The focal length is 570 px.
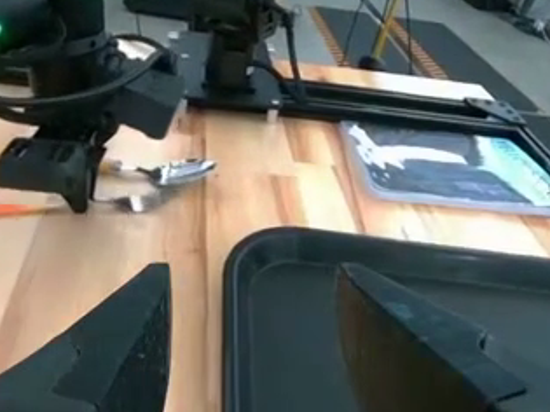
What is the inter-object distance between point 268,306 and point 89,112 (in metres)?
0.194

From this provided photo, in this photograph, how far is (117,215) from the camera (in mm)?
471

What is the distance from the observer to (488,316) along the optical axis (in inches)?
18.39

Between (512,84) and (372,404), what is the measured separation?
11.671ft

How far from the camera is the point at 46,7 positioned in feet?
1.099

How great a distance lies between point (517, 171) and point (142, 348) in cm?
65.1

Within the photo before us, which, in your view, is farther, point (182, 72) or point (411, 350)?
point (182, 72)

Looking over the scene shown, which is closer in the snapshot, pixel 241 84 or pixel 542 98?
pixel 241 84

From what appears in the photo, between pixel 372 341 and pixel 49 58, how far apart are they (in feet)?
1.108

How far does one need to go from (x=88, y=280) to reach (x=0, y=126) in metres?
0.240

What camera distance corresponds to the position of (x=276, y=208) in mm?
528

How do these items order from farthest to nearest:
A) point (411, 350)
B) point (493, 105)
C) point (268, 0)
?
point (493, 105) > point (268, 0) > point (411, 350)

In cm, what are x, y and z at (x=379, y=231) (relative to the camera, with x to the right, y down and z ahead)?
(9.3, 2.3, 53.0)

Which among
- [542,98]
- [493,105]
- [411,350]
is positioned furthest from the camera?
[542,98]

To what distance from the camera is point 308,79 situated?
783mm

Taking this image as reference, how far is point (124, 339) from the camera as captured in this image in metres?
0.071

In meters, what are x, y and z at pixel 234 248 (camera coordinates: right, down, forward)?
(-0.032, 0.033, 0.440)

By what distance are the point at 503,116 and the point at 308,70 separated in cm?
26.3

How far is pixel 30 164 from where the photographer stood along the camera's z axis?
352 millimetres

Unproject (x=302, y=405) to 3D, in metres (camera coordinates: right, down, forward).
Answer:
(0.016, 0.124, 0.359)

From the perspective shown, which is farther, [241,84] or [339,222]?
[241,84]

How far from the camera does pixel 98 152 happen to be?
43.3 centimetres

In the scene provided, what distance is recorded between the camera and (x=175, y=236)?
46.7 cm
